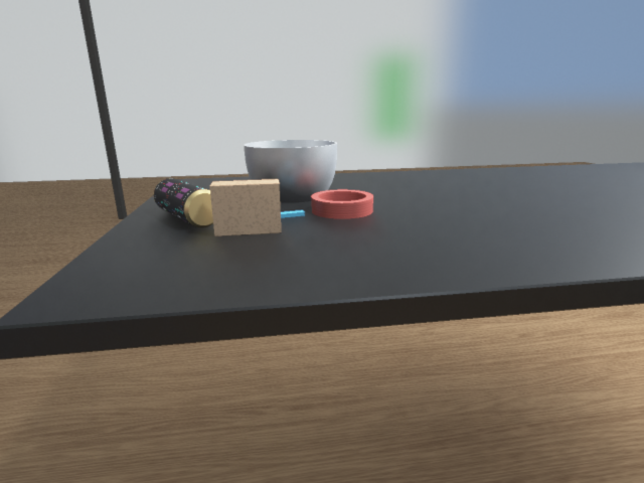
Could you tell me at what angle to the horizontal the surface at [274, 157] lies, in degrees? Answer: 88
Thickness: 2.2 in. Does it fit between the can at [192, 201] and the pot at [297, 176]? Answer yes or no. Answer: Yes.
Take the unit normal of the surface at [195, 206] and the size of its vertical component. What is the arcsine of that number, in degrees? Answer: 0
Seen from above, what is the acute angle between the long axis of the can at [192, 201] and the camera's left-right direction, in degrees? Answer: 50
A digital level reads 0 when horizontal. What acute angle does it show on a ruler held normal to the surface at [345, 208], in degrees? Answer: 1
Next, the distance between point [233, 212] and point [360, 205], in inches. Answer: 7.4
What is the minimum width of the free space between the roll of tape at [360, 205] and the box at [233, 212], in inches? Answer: 3.0
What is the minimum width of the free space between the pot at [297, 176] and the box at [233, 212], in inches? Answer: 4.8
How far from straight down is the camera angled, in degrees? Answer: 71
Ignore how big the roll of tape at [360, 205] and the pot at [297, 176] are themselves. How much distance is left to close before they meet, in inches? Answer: 1.0
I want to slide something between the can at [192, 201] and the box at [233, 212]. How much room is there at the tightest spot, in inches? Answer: 0.8
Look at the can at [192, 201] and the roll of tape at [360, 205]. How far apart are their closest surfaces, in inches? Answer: 5.4
